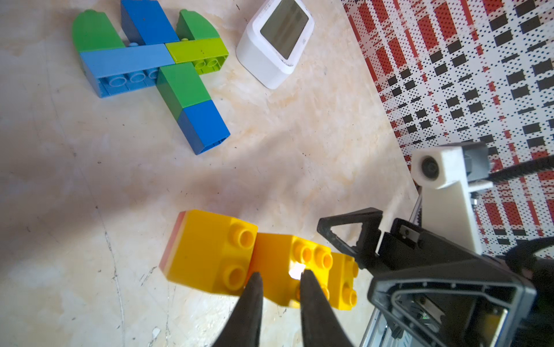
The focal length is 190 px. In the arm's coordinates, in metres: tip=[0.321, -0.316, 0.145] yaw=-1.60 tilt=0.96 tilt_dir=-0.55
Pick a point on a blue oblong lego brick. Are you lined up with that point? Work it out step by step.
Blue oblong lego brick: at (106, 63)
Spot straight below the gripper: (280, 281)
Error right in the picture: about -0.103 m
Error up in the picture: about 0.143 m
Picture right, in the arm's axes = (cos(yaw), sin(yaw)) = (cos(-1.60), sin(-1.60)) = (-0.029, -1.000)
Picture up, in the arm's axes = (-sin(yaw), cos(yaw)) = (1.000, -0.029)
Move = error right * picture right + error up * picture up = -0.103 * (-0.029, -1.000) + 0.143 * (1.000, -0.029) = (0.146, 0.099) m
Target = tip + move = (0.321, -0.316) + (0.146, 0.099) = (0.467, -0.217) m
Length of the move = sqrt(0.146^2 + 0.099^2) = 0.176 m
Lined up (within 0.02 m)? 0.176 >= 0.02, so no
